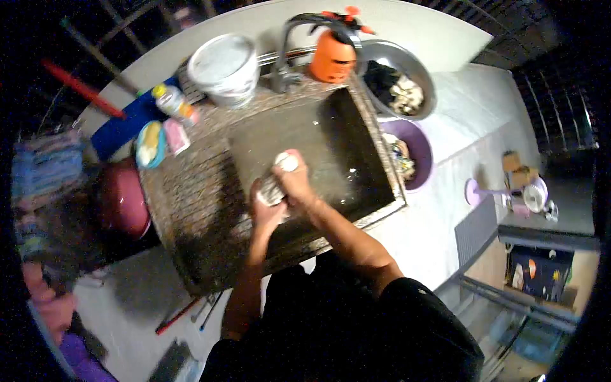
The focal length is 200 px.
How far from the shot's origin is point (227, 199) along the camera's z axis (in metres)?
0.605

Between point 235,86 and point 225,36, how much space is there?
0.158m

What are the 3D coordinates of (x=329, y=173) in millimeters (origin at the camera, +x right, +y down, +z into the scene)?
(88, -78, 768)

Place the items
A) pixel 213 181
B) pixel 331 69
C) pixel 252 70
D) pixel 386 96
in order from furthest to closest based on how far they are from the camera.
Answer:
pixel 386 96 → pixel 213 181 → pixel 331 69 → pixel 252 70

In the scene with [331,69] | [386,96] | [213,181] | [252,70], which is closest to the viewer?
[252,70]

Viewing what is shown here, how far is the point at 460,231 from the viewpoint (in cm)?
159.4

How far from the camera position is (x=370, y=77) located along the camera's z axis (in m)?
0.704

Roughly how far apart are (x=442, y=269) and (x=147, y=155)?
2382 millimetres

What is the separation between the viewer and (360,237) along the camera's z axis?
380 millimetres

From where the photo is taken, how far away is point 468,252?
1623mm

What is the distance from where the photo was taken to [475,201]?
1.584 meters

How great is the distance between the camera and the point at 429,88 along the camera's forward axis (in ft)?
2.362

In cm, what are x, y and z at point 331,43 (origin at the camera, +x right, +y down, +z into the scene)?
(6.4, -40.2, 41.3)

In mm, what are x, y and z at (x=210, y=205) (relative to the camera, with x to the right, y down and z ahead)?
(-321, 41, 592)

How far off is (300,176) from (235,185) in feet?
0.910

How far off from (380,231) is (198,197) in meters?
1.306

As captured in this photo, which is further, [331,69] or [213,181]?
[213,181]

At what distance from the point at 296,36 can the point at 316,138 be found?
425mm

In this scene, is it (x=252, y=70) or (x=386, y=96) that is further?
(x=386, y=96)

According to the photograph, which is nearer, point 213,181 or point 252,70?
point 252,70

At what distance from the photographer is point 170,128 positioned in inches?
18.76

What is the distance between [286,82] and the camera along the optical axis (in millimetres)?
514

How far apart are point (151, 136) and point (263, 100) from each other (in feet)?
1.272
